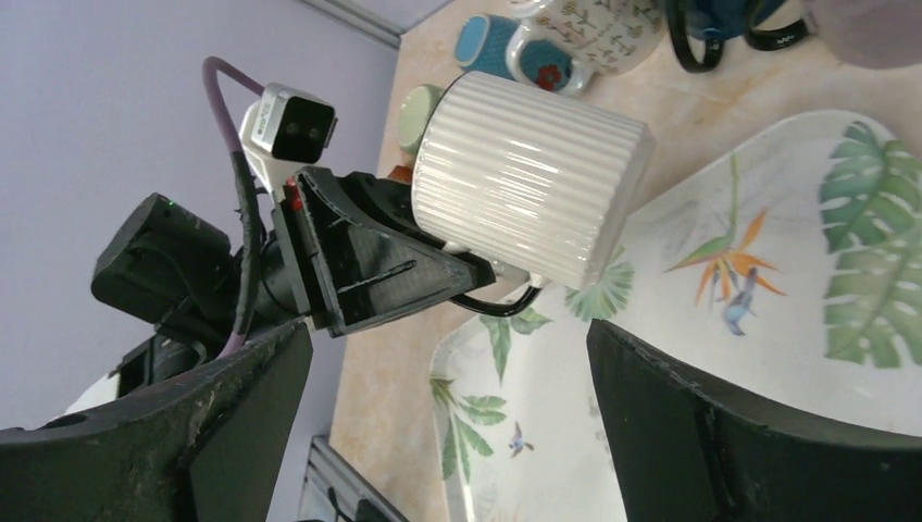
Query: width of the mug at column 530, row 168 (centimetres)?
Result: 9.7
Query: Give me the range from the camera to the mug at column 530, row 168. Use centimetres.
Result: 20.1
